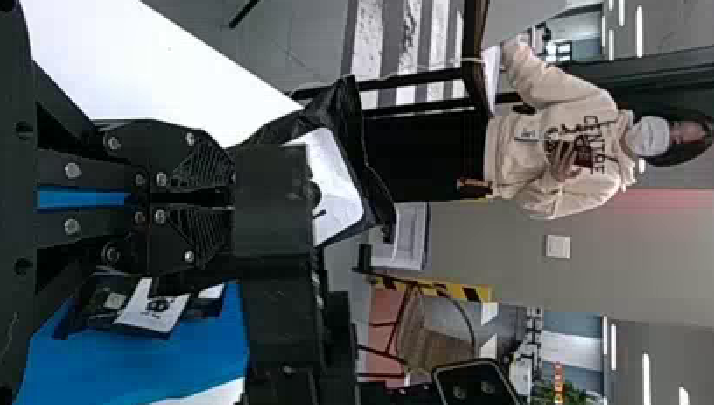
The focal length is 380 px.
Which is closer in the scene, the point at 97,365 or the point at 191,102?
the point at 97,365

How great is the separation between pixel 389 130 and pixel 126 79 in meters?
1.341

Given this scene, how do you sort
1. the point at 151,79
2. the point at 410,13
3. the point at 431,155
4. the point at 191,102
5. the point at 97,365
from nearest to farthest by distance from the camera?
1. the point at 97,365
2. the point at 151,79
3. the point at 191,102
4. the point at 431,155
5. the point at 410,13

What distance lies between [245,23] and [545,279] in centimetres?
199.2

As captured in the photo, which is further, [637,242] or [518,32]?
[637,242]

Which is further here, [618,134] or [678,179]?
[678,179]

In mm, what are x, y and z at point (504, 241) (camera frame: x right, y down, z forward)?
(863, 225, 2214)

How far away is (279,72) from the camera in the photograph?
1785 mm

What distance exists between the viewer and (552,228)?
210.8 centimetres

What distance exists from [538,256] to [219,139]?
204.1 cm

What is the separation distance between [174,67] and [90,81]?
10.5 centimetres

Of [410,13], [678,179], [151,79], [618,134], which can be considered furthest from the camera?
[410,13]

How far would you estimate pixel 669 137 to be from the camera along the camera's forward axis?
4.055ft

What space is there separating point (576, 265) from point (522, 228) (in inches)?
13.05

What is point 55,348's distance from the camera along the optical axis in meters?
0.355

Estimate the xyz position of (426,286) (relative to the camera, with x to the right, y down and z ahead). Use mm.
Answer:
(436, 531, 2402)

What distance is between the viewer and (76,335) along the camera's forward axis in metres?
0.383

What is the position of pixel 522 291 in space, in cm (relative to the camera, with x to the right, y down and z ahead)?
(93.6, 50.6, 214.6)

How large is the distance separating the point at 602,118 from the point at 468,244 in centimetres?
116.4

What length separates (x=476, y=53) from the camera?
1161mm

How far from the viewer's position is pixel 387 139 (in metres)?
1.673

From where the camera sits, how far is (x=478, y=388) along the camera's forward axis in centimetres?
25.4

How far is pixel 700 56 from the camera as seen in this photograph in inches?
57.49
